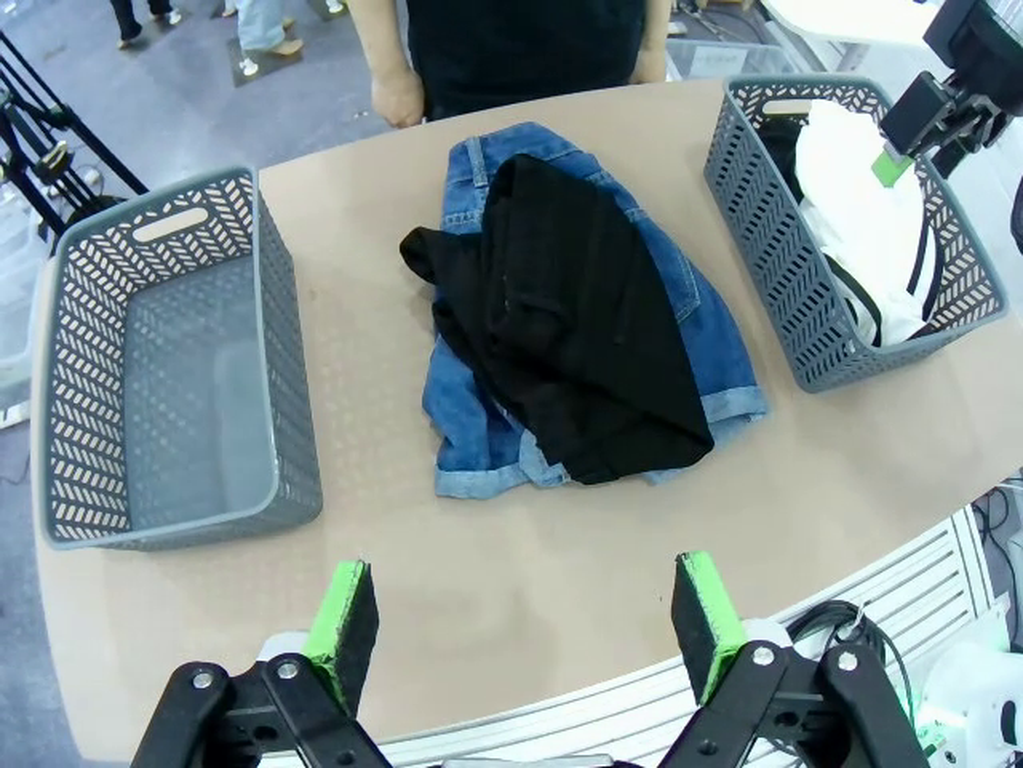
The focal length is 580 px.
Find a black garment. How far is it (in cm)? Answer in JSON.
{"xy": [552, 304], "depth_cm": 42.9}
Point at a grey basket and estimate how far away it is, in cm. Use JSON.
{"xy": [790, 272], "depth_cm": 46.8}
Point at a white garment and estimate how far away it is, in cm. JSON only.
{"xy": [865, 223], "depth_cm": 41.6}
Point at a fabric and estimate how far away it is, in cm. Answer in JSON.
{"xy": [488, 455], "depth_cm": 46.0}
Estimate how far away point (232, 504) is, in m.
0.464
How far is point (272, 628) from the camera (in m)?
0.435
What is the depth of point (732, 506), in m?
0.471
